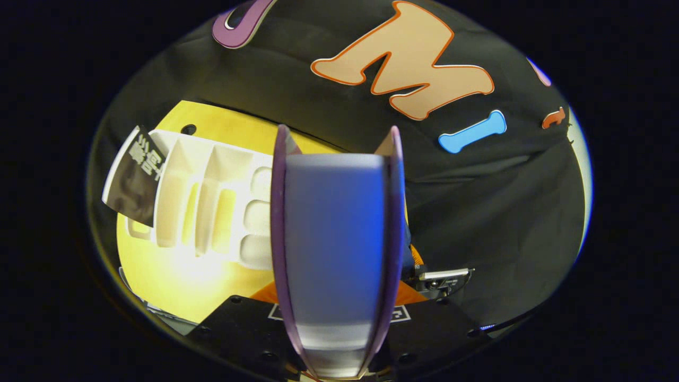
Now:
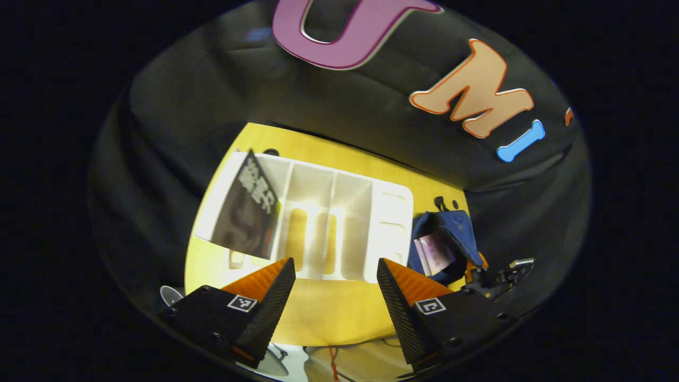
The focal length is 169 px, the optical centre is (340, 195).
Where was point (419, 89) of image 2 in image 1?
[324, 57]
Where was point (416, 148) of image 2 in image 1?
[335, 126]
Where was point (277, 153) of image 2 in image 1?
[194, 128]
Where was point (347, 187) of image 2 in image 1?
[231, 161]
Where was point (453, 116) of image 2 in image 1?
[373, 89]
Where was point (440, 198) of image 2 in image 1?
hidden
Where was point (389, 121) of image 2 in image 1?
[299, 95]
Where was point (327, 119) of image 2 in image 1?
[242, 94]
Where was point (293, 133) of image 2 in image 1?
[218, 109]
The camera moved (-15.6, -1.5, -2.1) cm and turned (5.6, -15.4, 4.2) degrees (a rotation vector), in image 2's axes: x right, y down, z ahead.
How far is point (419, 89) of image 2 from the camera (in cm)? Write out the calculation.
In image 1: (324, 57)
Lens distortion: too large to triangulate
Depth by eye: about 27.7 cm
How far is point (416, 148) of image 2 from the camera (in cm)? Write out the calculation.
In image 1: (335, 126)
Lens distortion: too large to triangulate
Depth by eye: about 52.2 cm
